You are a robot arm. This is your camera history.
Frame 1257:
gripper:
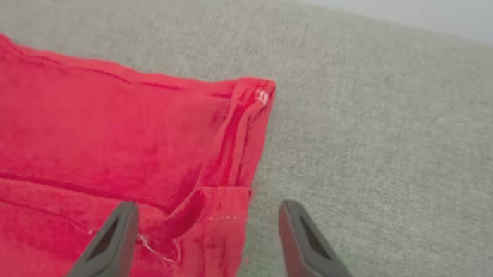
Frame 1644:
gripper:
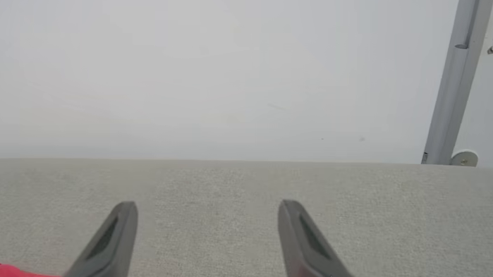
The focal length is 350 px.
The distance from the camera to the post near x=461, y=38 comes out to 58.5 centimetres.
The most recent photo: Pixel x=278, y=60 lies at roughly 57.9 centimetres from the camera.
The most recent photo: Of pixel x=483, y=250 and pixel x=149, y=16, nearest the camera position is pixel x=483, y=250.
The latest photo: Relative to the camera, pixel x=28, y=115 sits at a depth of 66.6 centimetres.
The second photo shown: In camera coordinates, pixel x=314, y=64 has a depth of 57.9 centimetres.
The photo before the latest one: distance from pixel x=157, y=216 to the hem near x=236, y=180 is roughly 4.3 centimetres
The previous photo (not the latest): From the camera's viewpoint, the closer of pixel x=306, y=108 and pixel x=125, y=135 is pixel x=125, y=135.
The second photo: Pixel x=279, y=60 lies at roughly 58.0 centimetres from the camera.
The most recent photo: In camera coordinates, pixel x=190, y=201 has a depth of 40.9 centimetres.
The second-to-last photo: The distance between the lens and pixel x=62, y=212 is 15.8 centimetres.
